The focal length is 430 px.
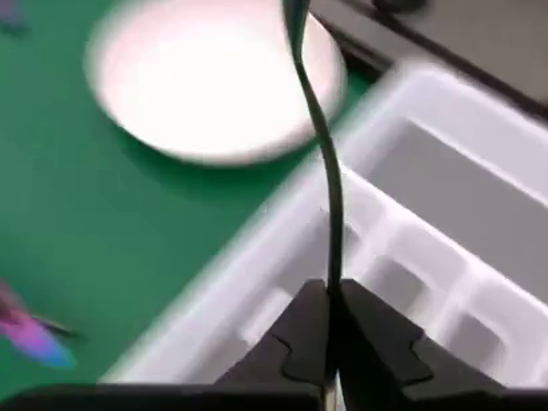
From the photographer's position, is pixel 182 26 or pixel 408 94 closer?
pixel 408 94

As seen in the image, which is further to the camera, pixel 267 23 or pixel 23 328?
pixel 267 23

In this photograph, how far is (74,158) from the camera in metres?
0.336

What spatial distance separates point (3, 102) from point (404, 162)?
0.328 meters

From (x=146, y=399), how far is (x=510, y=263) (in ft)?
1.069

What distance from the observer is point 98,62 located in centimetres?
35.0

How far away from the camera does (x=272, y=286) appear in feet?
0.955

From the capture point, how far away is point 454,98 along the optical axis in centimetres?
32.7

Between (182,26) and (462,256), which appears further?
(182,26)

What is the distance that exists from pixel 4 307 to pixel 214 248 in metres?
0.137

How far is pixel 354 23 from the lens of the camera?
43.3 centimetres

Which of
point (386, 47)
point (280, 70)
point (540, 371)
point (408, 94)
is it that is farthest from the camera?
point (386, 47)

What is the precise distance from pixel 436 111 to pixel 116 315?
0.281 meters

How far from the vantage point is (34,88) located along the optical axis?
36.7 centimetres

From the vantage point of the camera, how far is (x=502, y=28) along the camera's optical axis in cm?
176.0

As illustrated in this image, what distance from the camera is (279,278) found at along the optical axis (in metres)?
0.294

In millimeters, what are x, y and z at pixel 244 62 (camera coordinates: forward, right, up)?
(384, -25, 125)

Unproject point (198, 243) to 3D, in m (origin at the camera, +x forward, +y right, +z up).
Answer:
(0.306, -0.053, -0.027)

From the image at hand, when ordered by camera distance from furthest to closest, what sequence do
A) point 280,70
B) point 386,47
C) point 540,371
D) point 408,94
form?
point 386,47 > point 280,70 > point 408,94 > point 540,371

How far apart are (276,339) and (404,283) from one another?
21.3 centimetres

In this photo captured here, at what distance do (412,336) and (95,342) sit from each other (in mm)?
248

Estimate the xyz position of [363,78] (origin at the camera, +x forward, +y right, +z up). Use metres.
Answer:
(0.385, 0.080, 0.113)

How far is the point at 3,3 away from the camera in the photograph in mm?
415
